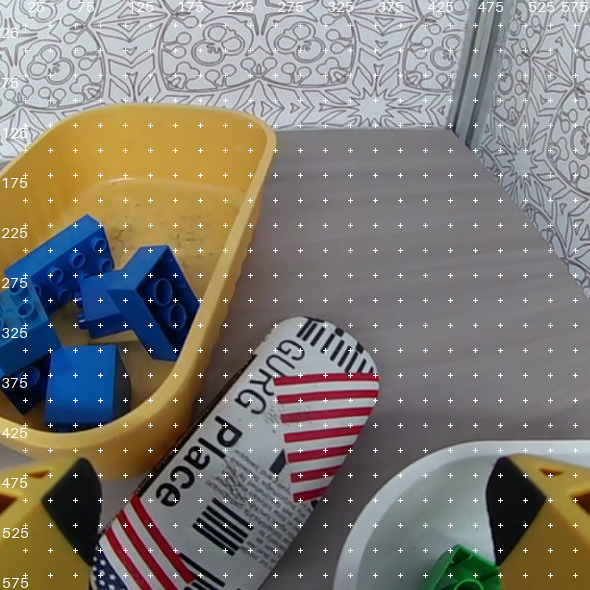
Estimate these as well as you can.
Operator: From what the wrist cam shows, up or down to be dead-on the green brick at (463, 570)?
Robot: Down in the wrist-cam view.
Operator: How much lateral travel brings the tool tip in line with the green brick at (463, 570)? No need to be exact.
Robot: I'd say 62 mm right.
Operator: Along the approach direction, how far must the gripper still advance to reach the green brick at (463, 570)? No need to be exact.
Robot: 11 mm from the fingertips.
